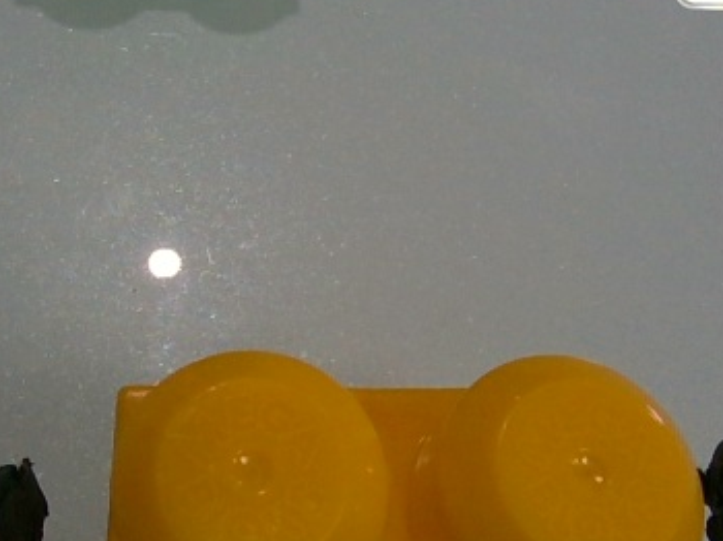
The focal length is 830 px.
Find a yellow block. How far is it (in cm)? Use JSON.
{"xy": [304, 523], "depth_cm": 7.6}
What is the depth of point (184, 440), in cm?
7.8
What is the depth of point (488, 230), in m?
0.164
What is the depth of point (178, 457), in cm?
7.7
